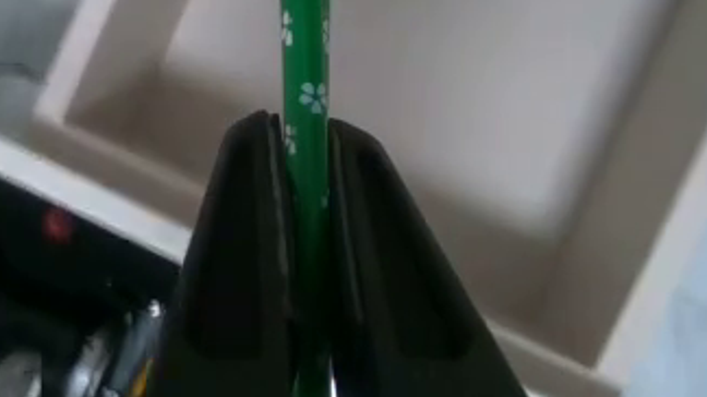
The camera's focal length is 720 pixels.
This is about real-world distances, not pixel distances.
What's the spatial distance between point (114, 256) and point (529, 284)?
~40.8 centimeters

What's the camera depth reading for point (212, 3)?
~53.4 centimeters

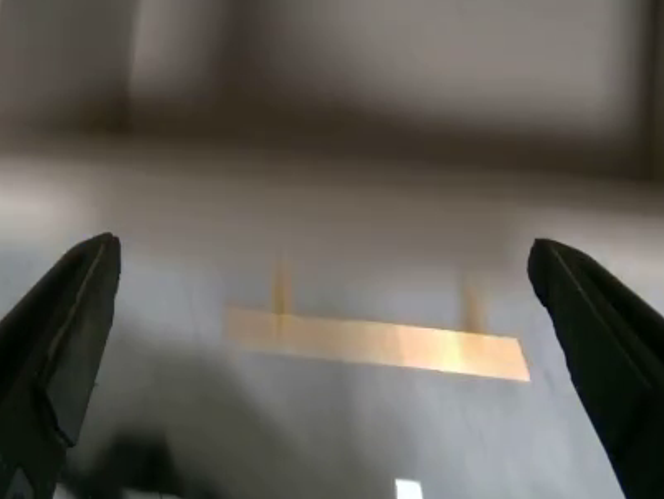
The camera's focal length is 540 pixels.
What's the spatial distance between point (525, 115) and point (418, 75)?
~7.0 centimeters

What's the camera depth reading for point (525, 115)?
~34.3 centimeters

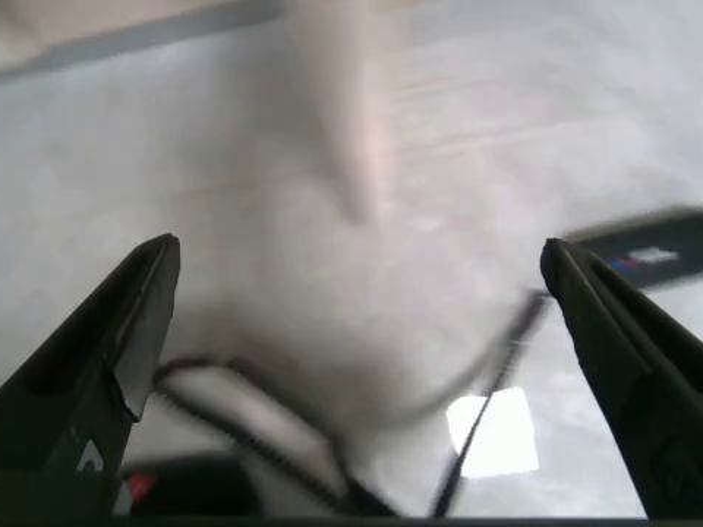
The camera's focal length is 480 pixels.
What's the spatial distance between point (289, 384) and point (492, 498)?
~34.9 centimeters

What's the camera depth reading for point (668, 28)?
~75.5 centimeters

